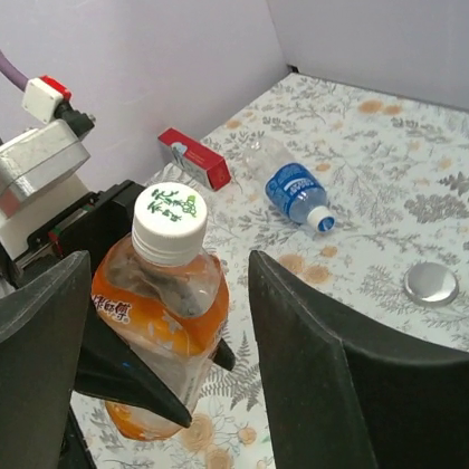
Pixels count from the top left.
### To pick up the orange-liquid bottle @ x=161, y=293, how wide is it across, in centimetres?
I'd say 6.5 centimetres.

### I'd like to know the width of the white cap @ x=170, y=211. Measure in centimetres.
I'd put it at 2.8 centimetres.

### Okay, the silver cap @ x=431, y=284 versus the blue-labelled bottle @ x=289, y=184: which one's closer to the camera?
The closer one is the silver cap.

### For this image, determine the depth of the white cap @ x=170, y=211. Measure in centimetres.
17.2 centimetres or so.

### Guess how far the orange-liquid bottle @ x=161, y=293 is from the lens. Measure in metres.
Estimated at 0.198 metres.

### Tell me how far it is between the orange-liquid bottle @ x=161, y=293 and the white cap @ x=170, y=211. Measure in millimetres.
45 millimetres

